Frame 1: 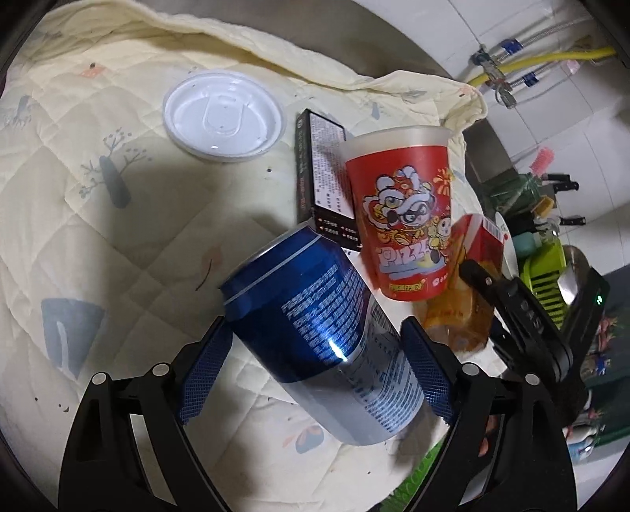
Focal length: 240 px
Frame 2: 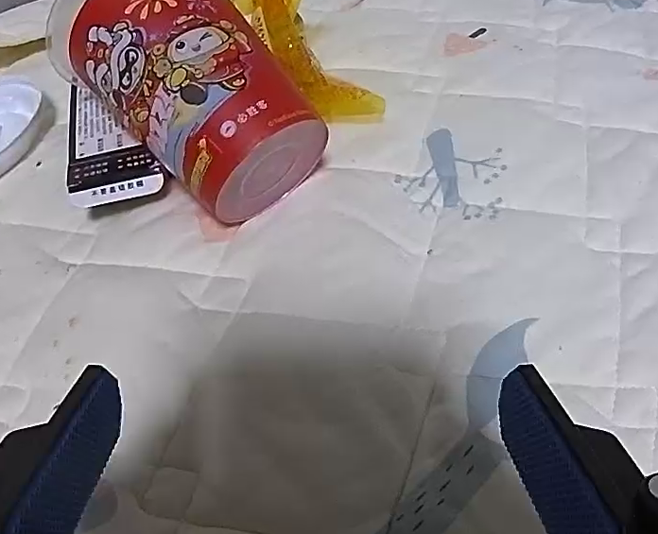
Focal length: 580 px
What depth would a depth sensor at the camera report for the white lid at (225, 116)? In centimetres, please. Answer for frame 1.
15.2
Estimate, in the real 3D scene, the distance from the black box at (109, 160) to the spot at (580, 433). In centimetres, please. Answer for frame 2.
21.9
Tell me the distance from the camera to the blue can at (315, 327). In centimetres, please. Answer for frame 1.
9.1
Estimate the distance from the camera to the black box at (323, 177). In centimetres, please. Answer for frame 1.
16.5
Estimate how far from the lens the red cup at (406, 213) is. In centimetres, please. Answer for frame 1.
13.8
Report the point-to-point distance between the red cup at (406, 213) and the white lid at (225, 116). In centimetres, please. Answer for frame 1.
14.7
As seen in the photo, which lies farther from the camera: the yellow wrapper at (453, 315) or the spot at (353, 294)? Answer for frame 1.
yellow wrapper at (453, 315)
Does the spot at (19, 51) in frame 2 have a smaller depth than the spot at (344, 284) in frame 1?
No
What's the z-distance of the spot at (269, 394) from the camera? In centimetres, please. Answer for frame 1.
12.3
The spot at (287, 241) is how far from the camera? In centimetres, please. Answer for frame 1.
9.6
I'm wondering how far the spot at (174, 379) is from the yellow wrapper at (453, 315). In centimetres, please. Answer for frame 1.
19.8
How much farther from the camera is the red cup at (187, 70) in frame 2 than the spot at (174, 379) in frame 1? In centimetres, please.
13.5
